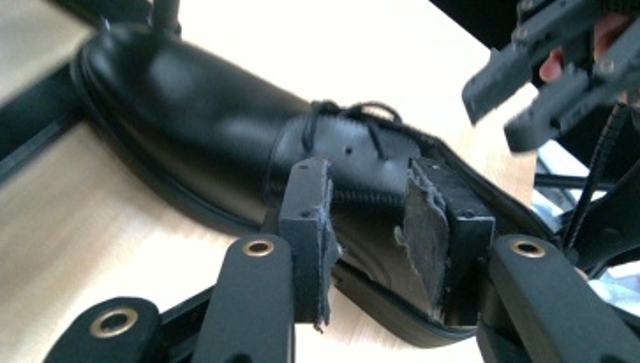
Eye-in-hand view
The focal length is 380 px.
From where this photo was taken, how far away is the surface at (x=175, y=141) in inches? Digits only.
7.7
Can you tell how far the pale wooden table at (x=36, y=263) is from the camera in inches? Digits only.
7.1
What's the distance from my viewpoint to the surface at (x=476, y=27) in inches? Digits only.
48.2
